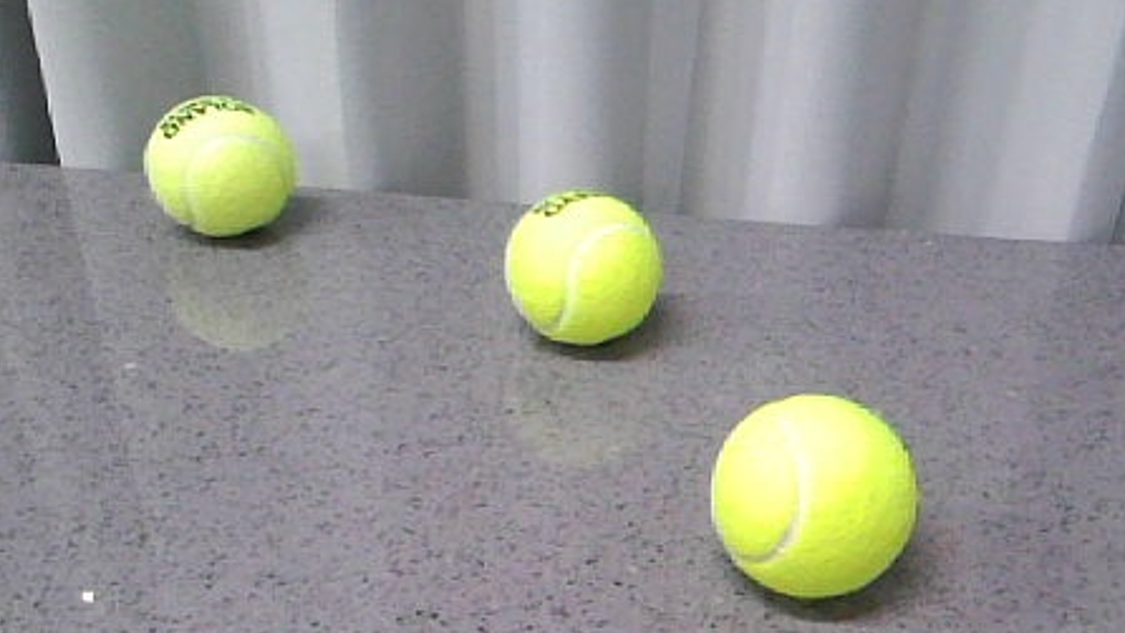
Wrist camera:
> Does the tennis ball at (x=813, y=485) measure wider than 48 mm across?
(A) No
(B) Yes
(B) Yes
> How far does the camera sit from the tennis ball at (x=813, y=485)?
(A) 639 mm
(B) 378 mm
(B) 378 mm
